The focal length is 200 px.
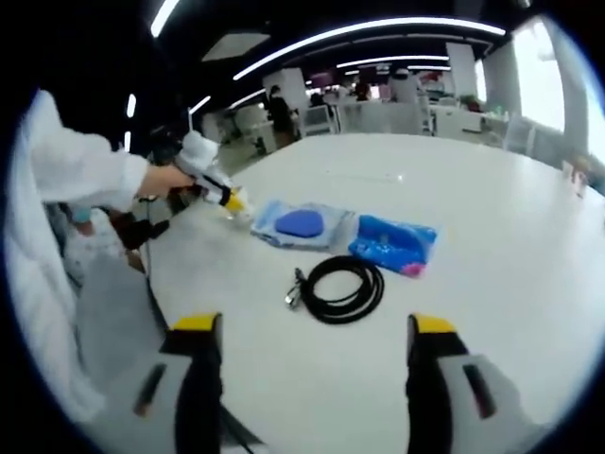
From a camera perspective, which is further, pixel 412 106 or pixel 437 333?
pixel 412 106

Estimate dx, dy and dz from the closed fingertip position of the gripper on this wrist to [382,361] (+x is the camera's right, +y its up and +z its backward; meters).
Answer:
(0.066, -0.089, -0.043)

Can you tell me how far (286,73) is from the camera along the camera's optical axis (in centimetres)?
424.1

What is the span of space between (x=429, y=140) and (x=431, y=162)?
327 millimetres

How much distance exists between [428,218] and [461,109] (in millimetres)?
3065

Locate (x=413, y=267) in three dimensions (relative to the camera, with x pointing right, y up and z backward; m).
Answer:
(0.145, -0.054, -0.251)

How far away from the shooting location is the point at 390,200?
1.363 ft

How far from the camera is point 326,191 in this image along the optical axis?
0.513 m

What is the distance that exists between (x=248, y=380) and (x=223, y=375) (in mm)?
38

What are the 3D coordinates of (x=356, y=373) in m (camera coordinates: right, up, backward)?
(0.049, -0.154, -0.168)

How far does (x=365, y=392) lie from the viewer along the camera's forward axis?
147 mm

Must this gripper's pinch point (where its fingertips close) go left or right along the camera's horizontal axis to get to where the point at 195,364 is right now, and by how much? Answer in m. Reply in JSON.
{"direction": "left", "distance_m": 0.059}

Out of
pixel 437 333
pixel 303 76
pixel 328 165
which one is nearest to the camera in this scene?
pixel 437 333

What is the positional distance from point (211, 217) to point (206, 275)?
28.0 centimetres

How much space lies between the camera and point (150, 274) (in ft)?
1.300

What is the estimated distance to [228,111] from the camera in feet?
15.242

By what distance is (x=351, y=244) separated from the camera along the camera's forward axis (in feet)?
1.027

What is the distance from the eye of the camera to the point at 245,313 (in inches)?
10.40

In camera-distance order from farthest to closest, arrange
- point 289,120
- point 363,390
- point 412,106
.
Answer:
point 289,120 → point 412,106 → point 363,390

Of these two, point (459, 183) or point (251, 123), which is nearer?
point (459, 183)

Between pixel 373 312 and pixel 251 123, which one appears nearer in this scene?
pixel 373 312

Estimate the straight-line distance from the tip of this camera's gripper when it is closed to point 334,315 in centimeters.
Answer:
12.0

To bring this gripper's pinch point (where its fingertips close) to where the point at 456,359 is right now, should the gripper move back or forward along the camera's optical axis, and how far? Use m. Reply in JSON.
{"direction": "back", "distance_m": 0.075}

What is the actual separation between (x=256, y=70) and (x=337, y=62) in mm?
2297

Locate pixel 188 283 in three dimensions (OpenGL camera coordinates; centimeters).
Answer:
(-25.4, -11.2, -34.3)

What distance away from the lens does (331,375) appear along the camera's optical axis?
0.563 feet

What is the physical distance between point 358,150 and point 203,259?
689 mm
